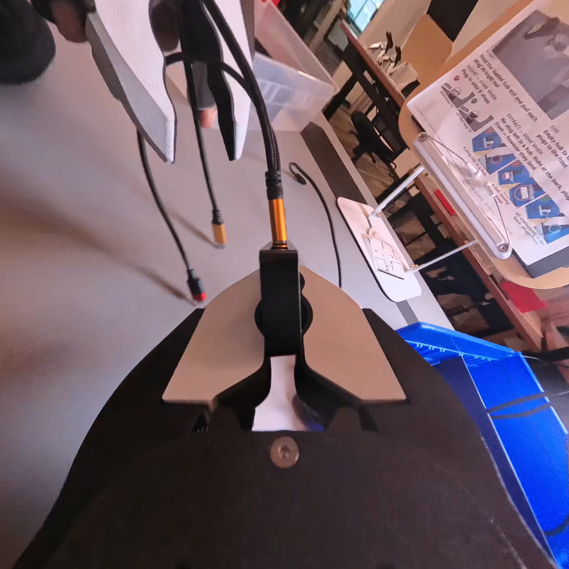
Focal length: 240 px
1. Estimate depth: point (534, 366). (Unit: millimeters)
1276mm
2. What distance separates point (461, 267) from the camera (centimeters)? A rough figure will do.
147cm
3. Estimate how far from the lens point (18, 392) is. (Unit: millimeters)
118mm
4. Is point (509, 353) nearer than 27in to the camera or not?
yep
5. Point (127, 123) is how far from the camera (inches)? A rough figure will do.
9in
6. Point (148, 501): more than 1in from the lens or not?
yep
